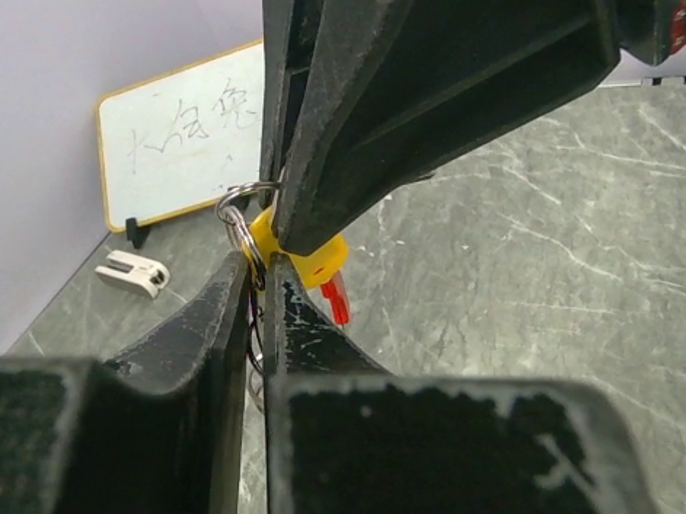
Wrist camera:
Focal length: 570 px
Operator: In this image, how far are the gripper's fingertips from the yellow-headed key?
Robot: 0.8 centimetres
